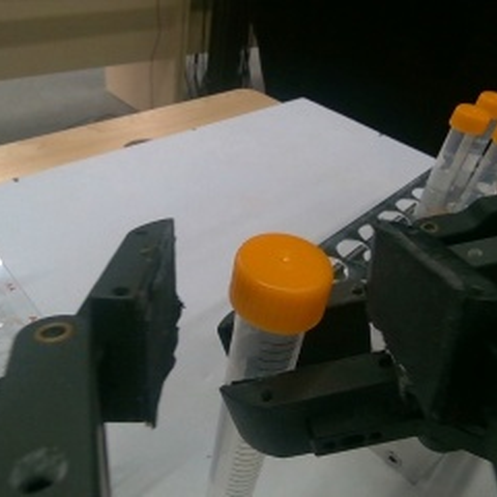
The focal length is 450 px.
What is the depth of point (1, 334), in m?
0.177
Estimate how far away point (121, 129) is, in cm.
52.3
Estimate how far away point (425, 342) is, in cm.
7.4
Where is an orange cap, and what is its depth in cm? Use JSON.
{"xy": [280, 278], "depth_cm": 9.2}
